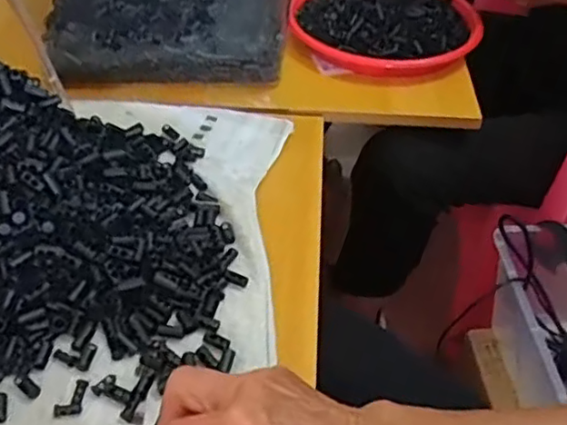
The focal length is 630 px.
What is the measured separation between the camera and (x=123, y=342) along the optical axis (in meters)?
0.455

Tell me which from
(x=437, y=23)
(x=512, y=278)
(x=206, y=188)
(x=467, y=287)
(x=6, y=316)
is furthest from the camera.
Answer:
(x=467, y=287)

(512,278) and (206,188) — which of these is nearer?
(206,188)

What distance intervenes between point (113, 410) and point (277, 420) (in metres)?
0.139

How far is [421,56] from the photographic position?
73.1 centimetres

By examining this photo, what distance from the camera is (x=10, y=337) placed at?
450 millimetres

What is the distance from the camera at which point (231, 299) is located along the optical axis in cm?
49.2

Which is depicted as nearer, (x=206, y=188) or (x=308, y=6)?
(x=206, y=188)

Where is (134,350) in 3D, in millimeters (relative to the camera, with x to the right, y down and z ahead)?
(-103, 95, 453)

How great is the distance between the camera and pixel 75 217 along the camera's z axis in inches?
19.43

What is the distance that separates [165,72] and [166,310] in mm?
309

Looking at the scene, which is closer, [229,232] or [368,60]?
[229,232]

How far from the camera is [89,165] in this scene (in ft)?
1.769

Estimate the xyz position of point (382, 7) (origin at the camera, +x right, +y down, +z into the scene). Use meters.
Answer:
(0.120, -0.248, 0.759)

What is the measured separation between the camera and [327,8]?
773 millimetres

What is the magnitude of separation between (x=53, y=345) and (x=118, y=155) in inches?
6.85

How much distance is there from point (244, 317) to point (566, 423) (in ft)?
0.762

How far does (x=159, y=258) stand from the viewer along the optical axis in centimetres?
49.3

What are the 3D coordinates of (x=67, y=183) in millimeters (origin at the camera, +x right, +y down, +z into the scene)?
(-168, -23, 512)

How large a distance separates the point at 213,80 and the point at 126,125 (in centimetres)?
11.0

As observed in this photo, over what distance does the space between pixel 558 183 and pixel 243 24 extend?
438 millimetres

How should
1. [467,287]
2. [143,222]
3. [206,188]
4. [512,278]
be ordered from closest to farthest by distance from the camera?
[143,222]
[206,188]
[512,278]
[467,287]

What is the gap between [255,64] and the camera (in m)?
0.689
